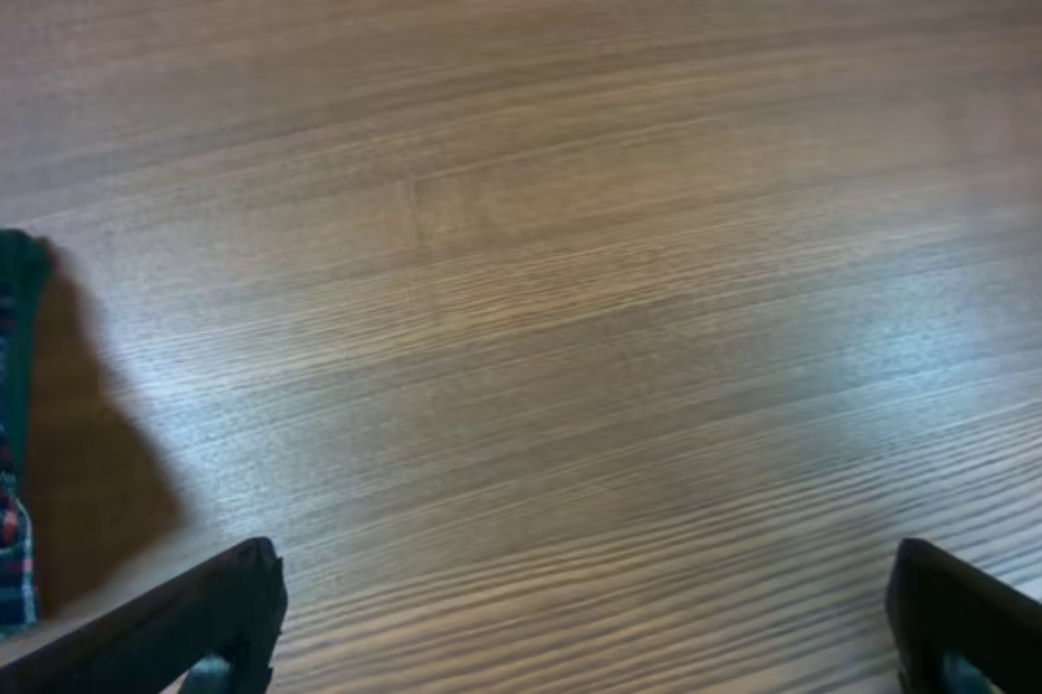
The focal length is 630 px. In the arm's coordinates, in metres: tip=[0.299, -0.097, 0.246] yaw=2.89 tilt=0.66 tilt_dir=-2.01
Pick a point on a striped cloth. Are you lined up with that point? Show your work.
Striped cloth: pixel (14, 587)
Going straight down, the gripper lands at: (522, 497)
Error right in the picture ≈ -0.234 m
Error up in the picture ≈ -0.042 m
Picture right, in the arm's axes = (cos(yaw), sin(yaw)) = (cos(2.89), sin(2.89)) = (-0.969, 0.249)
Picture up, in the arm's axes = (-sin(yaw), cos(yaw)) = (-0.249, -0.969)
Move = error right · picture right + error up · picture up = -0.234 · (-0.969, 0.249) + (-0.042) · (-0.249, -0.969) = (0.237, -0.018) m
Target = tip + move = (0.299, -0.097) + (0.237, -0.018) = (0.536, -0.115) m
Distance to move = √(0.237² + (-0.018)²) = 0.238 m
Lined up (within 0.02 m)? 0.238 ≥ 0.02, so no
